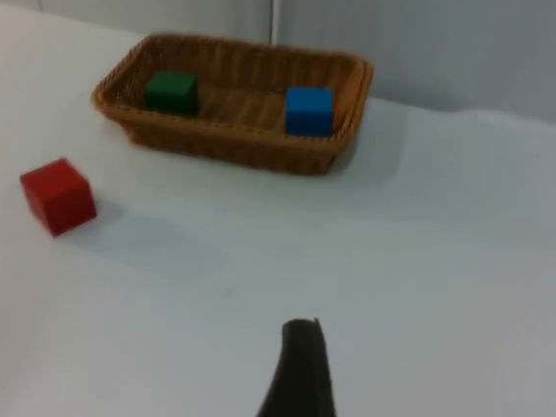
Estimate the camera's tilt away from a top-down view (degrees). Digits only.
48
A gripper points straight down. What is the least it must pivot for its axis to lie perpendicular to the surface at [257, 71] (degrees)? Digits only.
72
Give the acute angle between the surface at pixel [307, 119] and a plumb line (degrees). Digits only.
2
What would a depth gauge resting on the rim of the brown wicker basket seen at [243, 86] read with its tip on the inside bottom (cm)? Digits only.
5
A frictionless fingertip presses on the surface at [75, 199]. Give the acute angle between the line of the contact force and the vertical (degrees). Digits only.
90
